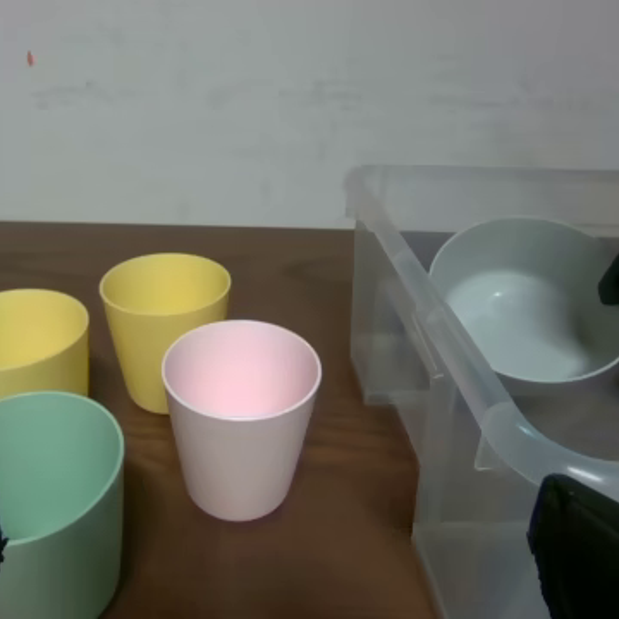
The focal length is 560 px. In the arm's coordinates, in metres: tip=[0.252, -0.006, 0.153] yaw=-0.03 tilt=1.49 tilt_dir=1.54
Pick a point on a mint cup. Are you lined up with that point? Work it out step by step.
Mint cup: at (38, 444)
Going straight down, the gripper lands: below the picture
Offset right in the picture ≈ -0.092 m
Offset up in the picture ≈ 0.120 m
Picture right, in the arm's axes = (cos(yaw), sin(yaw)) = (cos(-0.03), sin(-0.03)) = (1.000, -0.030)
Picture up, in the arm's axes = (-sin(yaw), cos(yaw)) = (0.030, 1.000)
Move = offset right × picture right + offset up × picture up = -0.092 × (1.000, -0.030) + 0.120 × (0.030, 1.000) = (-0.088, 0.123) m
Goal = tip + move = (0.252, -0.006) + (-0.088, 0.123) = (0.164, 0.117) m
Length of the move = √((-0.088)² + 0.123²) = 0.151 m
Lined up (within 0.02 m)? 0.151 ≥ 0.02, so no
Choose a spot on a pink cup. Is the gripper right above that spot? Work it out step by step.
Pink cup: at (241, 363)
Going straight down, the gripper lands: below the picture
Offset right in the picture ≈ -0.001 m
Offset up in the picture ≈ 0.182 m
Picture right, in the arm's axes = (cos(yaw), sin(yaw)) = (cos(-0.03), sin(-0.03)) = (1.000, -0.030)
Picture up, in the arm's axes = (-sin(yaw), cos(yaw)) = (0.030, 1.000)
Move = offset right × picture right + offset up × picture up = -0.001 × (1.000, -0.030) + 0.182 × (0.030, 1.000) = (0.004, 0.182) m
Goal = tip + move = (0.252, -0.006) + (0.004, 0.182) = (0.256, 0.176) m
Length of the move = √(0.004² + 0.182²) = 0.182 m
Lined up (within 0.02 m)? 0.182 ≥ 0.02, so no
